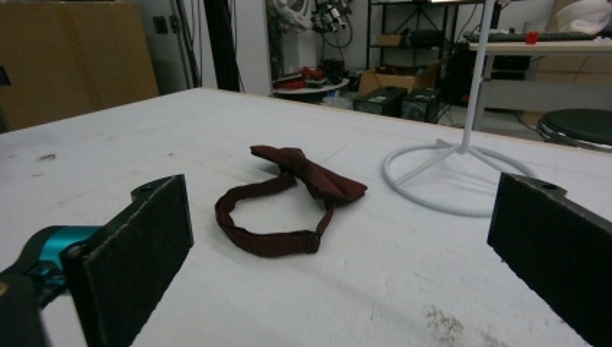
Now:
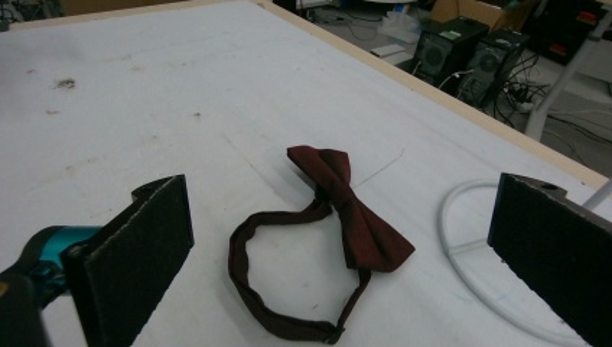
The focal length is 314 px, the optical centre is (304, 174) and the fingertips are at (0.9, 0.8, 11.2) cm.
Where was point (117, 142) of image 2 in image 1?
[102, 181]
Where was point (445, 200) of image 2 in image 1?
[385, 161]
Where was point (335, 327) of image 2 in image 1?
[314, 232]
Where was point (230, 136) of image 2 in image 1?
[201, 161]
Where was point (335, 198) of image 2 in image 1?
[296, 169]
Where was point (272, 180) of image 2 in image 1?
[242, 177]
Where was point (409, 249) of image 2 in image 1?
[362, 187]
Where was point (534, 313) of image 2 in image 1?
[470, 205]
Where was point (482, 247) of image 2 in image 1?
[418, 174]
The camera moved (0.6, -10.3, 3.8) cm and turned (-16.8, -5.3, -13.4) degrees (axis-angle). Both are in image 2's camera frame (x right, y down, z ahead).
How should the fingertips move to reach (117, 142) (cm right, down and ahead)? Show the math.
In image 1: (102, 181)
Lens distortion: small
With the camera's turn undone = (102, 181) rotated by (16.8, 5.3, 13.4) degrees = (145, 45)
Parallax in y = 45 - 142 = -97 px
Pixels from centre = 45 - 174 = -129 px
Depth = (focal length × move down - pixels from centre × move ahead) / parallax = (314 × (-10.3) - (-129) × 3.8) / (-97) = (-3234.2 - (-490.2)) / (-97) = -2744 / (-97) = 28.3 cm
Right of the camera = (x - centre x) × depth / focal length = (117 - 304) × 28.3 / 314 = -16.9 cm
Down from the camera = (y - centre y) × depth / focal length = (142 - 174) × 28.3 / 314 = -2.9 cm
Offset = (right, down, depth) - fingertips = (-16.9, -2.9, 28.3) - (0.9, 0.8, 11.2) = (-17.8, -3.7, 17.1) cm
Would the fingertips close on that exact spot? no
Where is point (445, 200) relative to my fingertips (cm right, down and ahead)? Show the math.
In image 1: (385, 161)
Lens distortion: small
With the camera's turn undone = (385, 161) rotated by (16.8, 5.3, 13.4) degrees = (434, 89)
Parallax in y = 89 - 200 = -111 px
Pixels from centre = 89 - 174 = -85 px
Depth = (focal length × move down - pixels from centre × move ahead) / parallax = (314 × (-10.3) - (-85) × 3.8) / (-111) = (-3234.2 - (-323)) / (-111) = -2911.2 / (-111) = 26.2 cm
Right of the camera = (x - centre x) × depth / focal length = (445 - 304) × 26.2 / 314 = 11.8 cm
Down from the camera = (y - centre y) × depth / focal length = (200 - 174) × 26.2 / 314 = 2.2 cm
Offset = (right, down, depth) - fingertips = (11.8, 2.2, 26.2) - (0.9, 0.8, 11.2) = (10.9, 1.4, 15.0) cm
Would the fingertips close on that exact spot? no
